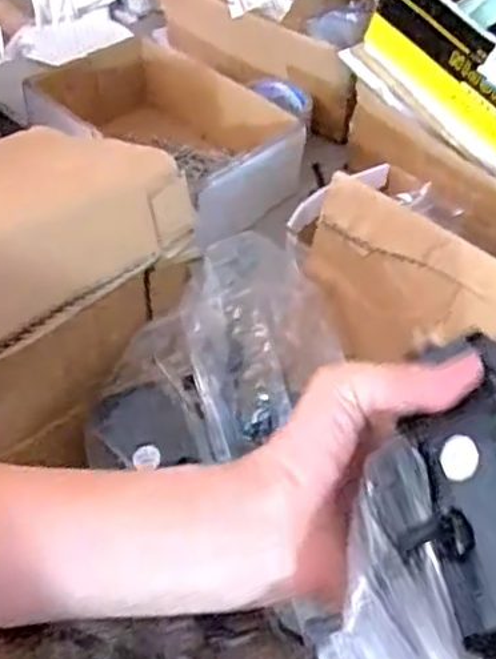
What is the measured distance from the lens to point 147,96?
3.048 feet

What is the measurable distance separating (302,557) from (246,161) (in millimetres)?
480

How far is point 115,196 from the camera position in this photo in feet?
1.66

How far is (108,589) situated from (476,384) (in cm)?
17.5

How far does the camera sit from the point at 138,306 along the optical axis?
1.939 feet

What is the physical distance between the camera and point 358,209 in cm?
59.6

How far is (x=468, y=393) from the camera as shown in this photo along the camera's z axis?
0.35 m

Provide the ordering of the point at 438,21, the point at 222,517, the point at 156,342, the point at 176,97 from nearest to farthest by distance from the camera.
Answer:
the point at 222,517
the point at 156,342
the point at 438,21
the point at 176,97

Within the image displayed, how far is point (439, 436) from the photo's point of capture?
0.35 metres

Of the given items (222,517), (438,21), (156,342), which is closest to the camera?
(222,517)

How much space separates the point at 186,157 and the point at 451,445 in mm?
614

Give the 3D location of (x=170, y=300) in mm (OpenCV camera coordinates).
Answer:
(-59, -23, 623)

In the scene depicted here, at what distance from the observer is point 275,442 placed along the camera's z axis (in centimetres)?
35.8

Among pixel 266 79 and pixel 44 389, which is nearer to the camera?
pixel 44 389

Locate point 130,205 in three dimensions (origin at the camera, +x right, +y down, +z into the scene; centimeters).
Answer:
(-7.5, -7.9, 51.4)

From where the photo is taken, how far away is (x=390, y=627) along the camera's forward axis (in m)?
0.28

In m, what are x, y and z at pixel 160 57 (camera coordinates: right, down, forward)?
(-0.100, -0.309, 0.895)

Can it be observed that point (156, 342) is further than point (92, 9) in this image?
No

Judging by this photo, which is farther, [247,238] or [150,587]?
[247,238]

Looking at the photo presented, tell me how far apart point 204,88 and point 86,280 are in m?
0.47

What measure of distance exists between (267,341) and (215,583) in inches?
8.61

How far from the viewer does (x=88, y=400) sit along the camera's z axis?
582 mm

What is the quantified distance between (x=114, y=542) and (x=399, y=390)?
136mm
